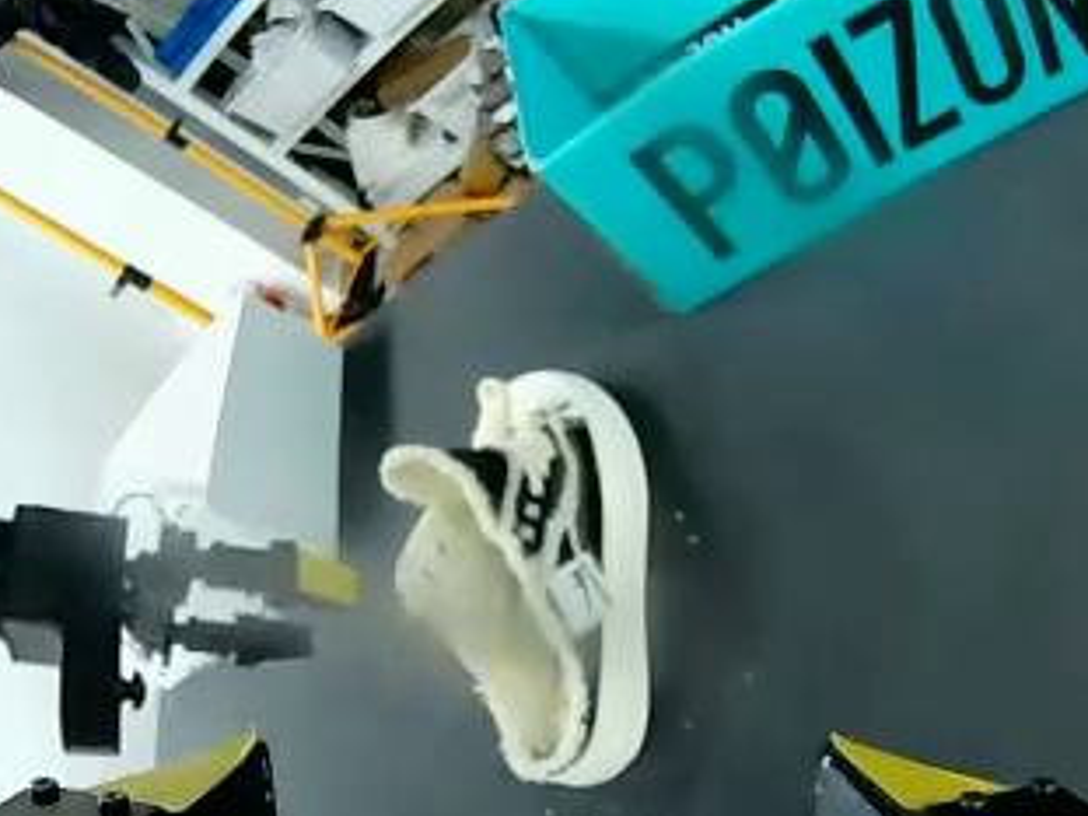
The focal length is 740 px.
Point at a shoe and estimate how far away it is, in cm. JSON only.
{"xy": [526, 555], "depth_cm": 36.4}
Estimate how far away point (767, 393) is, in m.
0.415
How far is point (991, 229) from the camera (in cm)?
34.9
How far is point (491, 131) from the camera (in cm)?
189.5
